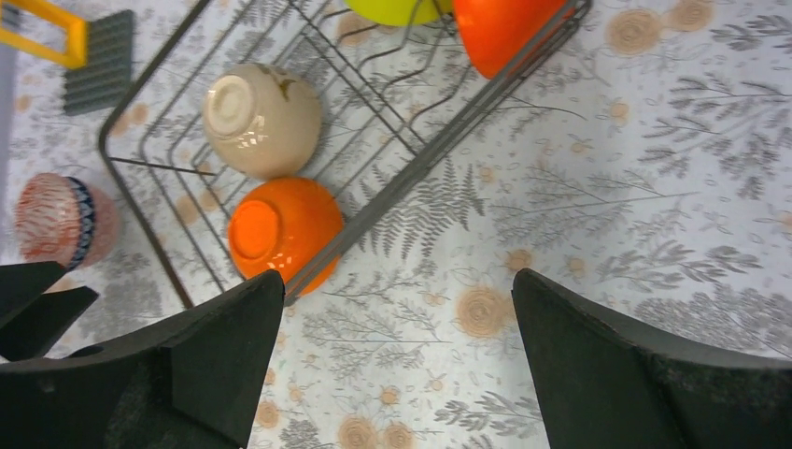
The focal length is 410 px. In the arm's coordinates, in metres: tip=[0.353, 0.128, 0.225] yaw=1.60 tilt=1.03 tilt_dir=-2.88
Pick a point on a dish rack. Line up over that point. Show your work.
Dish rack: at (408, 97)
Where the gripper would land: (493, 276)
Gap right in the picture ≈ -0.075 m
Gap up in the picture ≈ 0.172 m
Picture right, in the arm's axes = (cos(yaw), sin(yaw)) = (cos(1.60), sin(1.60)) = (-0.029, 1.000)
Picture up, in the arm's axes = (-sin(yaw), cos(yaw)) = (-1.000, -0.029)
Move = gap right × picture right + gap up × picture up = -0.075 × (-0.029, 1.000) + 0.172 × (-1.000, -0.029) = (-0.170, -0.080) m
New position = tip + move = (0.353, 0.128) + (-0.170, -0.080) = (0.183, 0.048) m
Length of the move = √((-0.170)² + (-0.080)²) = 0.188 m
Lined up before moving (within 0.02 m)? 0.188 ≥ 0.02, so no
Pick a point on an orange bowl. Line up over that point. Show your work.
Orange bowl: at (287, 222)
Where the gripper would land: (493, 276)
Gap right in the picture ≈ -0.159 m
Gap up in the picture ≈ 0.046 m
Picture right, in the arm's axes = (cos(yaw), sin(yaw)) = (cos(1.60), sin(1.60)) = (-0.029, 1.000)
Picture up, in the arm's axes = (-sin(yaw), cos(yaw)) = (-1.000, -0.029)
Move = gap right × picture right + gap up × picture up = -0.159 × (-0.029, 1.000) + 0.046 × (-1.000, -0.029) = (-0.041, -0.160) m
New position = tip + move = (0.353, 0.128) + (-0.041, -0.160) = (0.312, -0.032) m
Length of the move = √((-0.041)² + (-0.160)²) = 0.165 m
Lined up before moving (within 0.02 m)? 0.165 ≥ 0.02, so no
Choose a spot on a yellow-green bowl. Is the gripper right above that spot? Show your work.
Yellow-green bowl: at (386, 18)
Where the gripper would land: (493, 276)
Gap right in the picture ≈ -0.065 m
Gap up in the picture ≈ 0.205 m
Picture right, in the arm's axes = (cos(yaw), sin(yaw)) = (cos(1.60), sin(1.60)) = (-0.029, 1.000)
Picture up, in the arm's axes = (-sin(yaw), cos(yaw)) = (-1.000, -0.029)
Move = gap right × picture right + gap up × picture up = -0.065 × (-0.029, 1.000) + 0.205 × (-1.000, -0.029) = (-0.203, -0.071) m
New position = tip + move = (0.353, 0.128) + (-0.203, -0.071) = (0.150, 0.057) m
Length of the move = √((-0.203)² + (-0.071)²) = 0.215 m
Lined up (within 0.02 m)? 0.215 ≥ 0.02, so no
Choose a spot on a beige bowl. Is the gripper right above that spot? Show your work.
Beige bowl: at (262, 107)
Where the gripper would land: (493, 276)
Gap right in the picture ≈ -0.179 m
Gap up in the picture ≈ 0.146 m
Picture right, in the arm's axes = (cos(yaw), sin(yaw)) = (cos(1.60), sin(1.60)) = (-0.029, 1.000)
Picture up, in the arm's axes = (-sin(yaw), cos(yaw)) = (-1.000, -0.029)
Move = gap right × picture right + gap up × picture up = -0.179 × (-0.029, 1.000) + 0.146 × (-1.000, -0.029) = (-0.141, -0.183) m
New position = tip + move = (0.353, 0.128) + (-0.141, -0.183) = (0.212, -0.055) m
Length of the move = √((-0.141)² + (-0.183)²) = 0.231 m
Lined up (within 0.02 m)? 0.231 ≥ 0.02, so no
